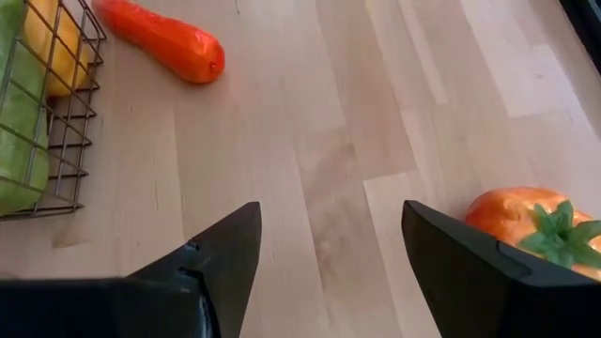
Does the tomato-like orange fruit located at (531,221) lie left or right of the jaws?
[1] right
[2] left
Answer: 1
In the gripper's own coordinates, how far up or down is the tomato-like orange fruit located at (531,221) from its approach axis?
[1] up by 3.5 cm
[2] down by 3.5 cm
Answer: 2
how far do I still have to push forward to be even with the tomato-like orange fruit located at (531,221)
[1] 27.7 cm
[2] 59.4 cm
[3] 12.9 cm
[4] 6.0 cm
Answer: 4
